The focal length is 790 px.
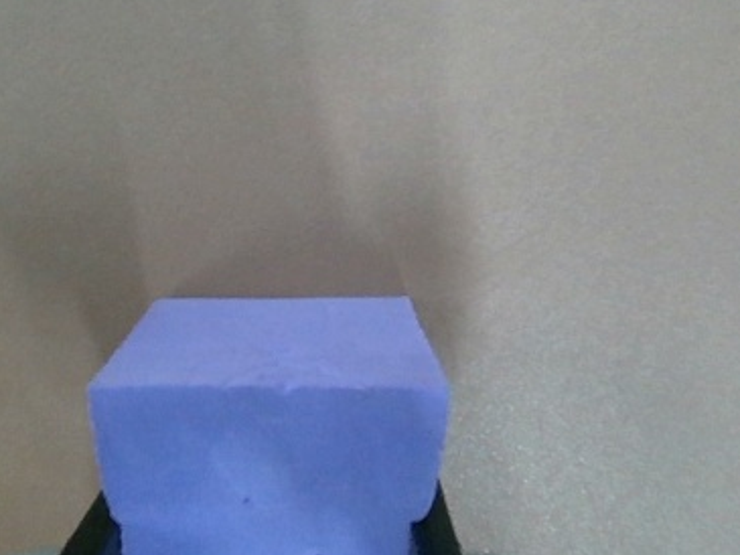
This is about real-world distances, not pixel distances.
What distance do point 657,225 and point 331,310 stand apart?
0.078 metres

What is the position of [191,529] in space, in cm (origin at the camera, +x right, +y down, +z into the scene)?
(-3.0, 4.2, 13.2)

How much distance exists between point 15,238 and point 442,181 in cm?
10.2

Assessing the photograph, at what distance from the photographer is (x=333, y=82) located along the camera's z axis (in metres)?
0.178

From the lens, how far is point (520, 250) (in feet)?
0.609

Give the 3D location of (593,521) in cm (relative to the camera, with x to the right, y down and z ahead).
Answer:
(5.4, 6.0, 19.8)

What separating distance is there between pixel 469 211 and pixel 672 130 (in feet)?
0.162

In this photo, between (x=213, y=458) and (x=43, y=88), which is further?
(x=43, y=88)

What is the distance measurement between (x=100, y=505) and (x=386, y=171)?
0.307ft

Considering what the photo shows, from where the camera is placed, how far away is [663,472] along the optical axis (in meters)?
0.196

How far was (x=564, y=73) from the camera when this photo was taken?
179 mm

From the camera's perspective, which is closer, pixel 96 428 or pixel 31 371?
pixel 96 428

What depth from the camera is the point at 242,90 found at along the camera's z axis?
178 mm

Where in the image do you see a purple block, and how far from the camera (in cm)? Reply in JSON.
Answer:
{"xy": [270, 505], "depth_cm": 13.2}

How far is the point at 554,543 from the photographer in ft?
0.653

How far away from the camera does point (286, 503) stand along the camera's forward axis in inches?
5.18

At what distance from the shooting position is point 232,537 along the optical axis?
0.132 m
